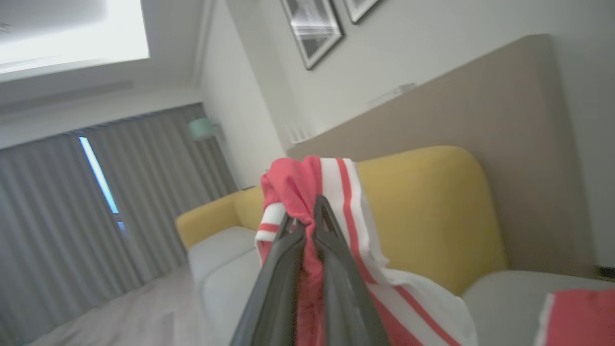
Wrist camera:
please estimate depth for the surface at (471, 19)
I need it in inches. 35.1 in.
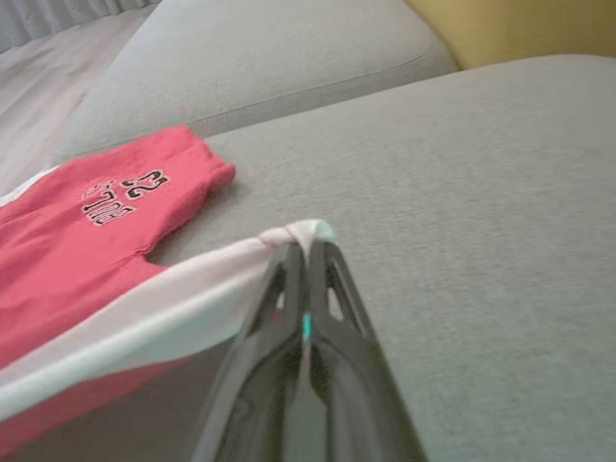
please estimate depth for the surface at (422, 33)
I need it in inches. 25.6 in.
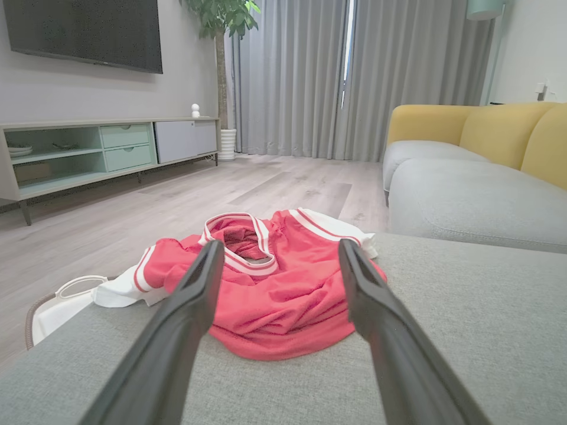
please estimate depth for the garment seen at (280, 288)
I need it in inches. 11.2 in.
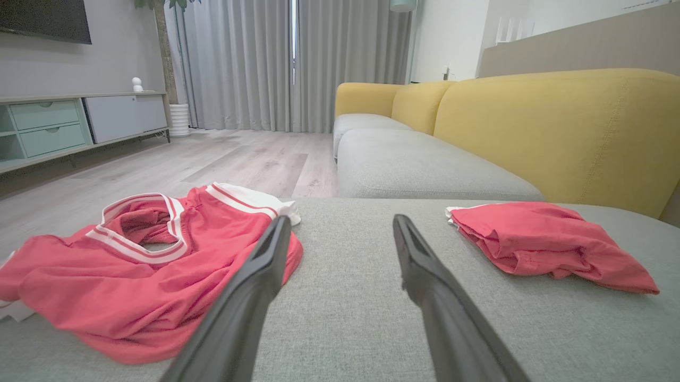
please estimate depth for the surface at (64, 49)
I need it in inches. 71.7 in.
